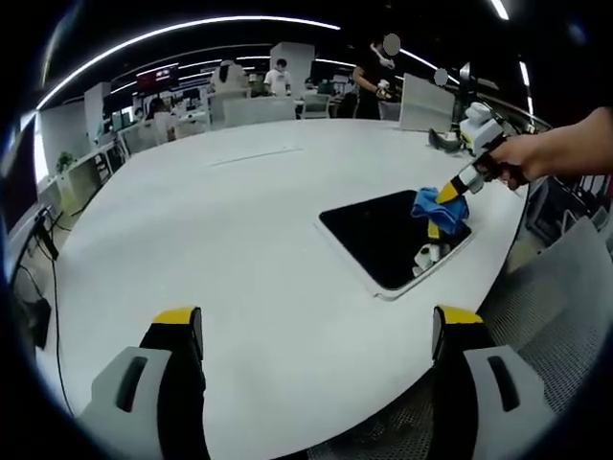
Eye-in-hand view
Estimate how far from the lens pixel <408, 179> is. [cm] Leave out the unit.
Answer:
45.2
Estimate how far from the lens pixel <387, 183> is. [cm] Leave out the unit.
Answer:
42.6
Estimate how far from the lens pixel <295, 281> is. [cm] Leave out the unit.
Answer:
22.1
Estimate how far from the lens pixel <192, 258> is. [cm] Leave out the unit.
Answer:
23.9
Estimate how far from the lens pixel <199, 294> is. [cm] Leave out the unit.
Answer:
19.7
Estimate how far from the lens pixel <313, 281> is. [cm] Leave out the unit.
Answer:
22.1
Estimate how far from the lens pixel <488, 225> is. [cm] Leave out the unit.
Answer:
31.5
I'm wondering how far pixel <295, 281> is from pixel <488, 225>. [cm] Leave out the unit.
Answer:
40.9
